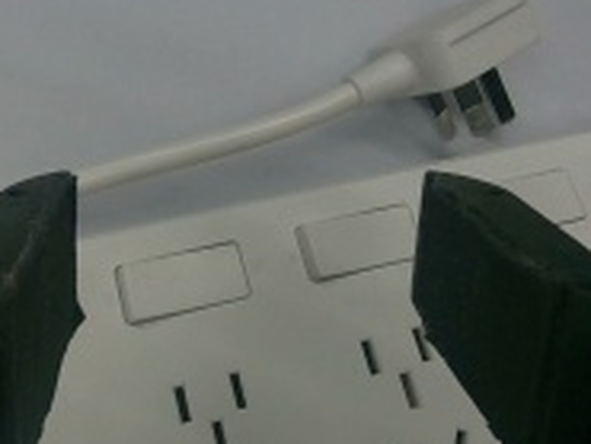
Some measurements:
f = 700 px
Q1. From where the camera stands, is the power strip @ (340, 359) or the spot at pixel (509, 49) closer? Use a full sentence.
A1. For the power strip @ (340, 359) versus the spot at pixel (509, 49), closer to the camera is the power strip @ (340, 359).

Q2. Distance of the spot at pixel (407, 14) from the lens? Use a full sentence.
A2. The z-distance from the camera to the spot at pixel (407, 14) is 8.9 in.

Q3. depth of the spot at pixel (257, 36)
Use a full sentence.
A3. Along the camera's viewing axis, the spot at pixel (257, 36) is 8.4 in out.

